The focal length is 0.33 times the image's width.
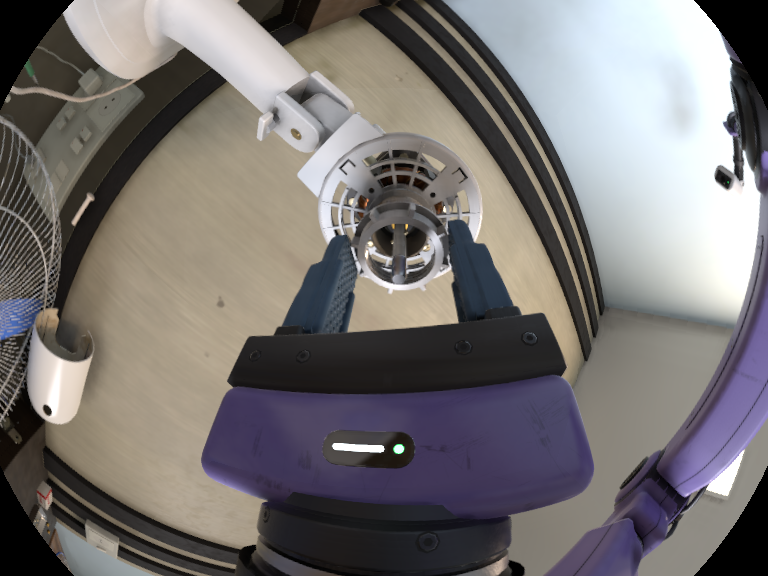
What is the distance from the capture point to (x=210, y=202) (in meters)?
0.314

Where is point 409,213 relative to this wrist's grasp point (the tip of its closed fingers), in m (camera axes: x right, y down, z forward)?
(0.004, -0.015, -0.021)

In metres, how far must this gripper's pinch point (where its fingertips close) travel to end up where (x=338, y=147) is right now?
0.080

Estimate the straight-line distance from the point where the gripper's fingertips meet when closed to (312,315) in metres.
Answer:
0.075

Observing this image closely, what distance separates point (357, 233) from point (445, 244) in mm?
53

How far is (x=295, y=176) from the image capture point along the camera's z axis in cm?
37.2

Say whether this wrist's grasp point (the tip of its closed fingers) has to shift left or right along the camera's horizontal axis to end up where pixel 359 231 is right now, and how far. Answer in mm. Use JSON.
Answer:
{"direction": "left", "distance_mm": 24}

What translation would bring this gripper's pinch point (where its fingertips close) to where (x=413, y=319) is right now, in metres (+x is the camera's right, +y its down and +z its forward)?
(0.050, 0.088, 0.357)

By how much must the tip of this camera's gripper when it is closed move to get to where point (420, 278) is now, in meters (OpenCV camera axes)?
(0.013, 0.019, 0.005)

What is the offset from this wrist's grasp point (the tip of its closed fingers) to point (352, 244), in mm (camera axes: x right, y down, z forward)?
(-28, -1, -6)

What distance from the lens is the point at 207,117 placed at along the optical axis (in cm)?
28.3

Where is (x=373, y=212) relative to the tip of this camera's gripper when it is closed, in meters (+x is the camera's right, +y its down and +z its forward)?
(-0.015, -0.016, -0.017)

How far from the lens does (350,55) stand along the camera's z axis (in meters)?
0.375

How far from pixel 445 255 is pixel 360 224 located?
0.181 ft

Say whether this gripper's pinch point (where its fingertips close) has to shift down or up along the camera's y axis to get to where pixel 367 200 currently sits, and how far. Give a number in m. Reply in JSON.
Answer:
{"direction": "up", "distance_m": 0.044}

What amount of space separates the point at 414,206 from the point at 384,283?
0.052m

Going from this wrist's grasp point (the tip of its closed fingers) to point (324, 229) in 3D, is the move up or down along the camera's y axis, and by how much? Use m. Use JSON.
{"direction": "up", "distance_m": 0.021}

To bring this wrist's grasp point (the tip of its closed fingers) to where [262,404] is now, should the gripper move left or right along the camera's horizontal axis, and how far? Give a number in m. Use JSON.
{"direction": "left", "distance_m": 0.041}

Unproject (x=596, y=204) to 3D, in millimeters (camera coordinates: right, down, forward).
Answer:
(913, -359, 786)

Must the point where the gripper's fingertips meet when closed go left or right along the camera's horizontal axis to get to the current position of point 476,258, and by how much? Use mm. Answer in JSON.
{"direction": "right", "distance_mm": 30}
